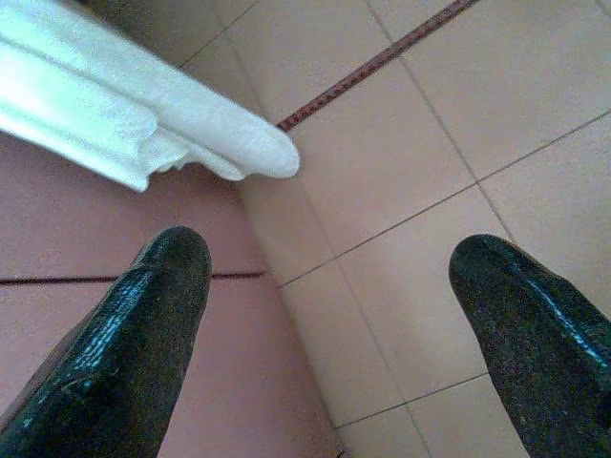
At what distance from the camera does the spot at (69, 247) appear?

39.3 cm from the camera.

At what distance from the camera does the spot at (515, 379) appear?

7.6 cm from the camera.

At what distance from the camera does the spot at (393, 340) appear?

75.3 cm from the camera.

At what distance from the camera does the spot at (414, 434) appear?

71.3 cm from the camera.

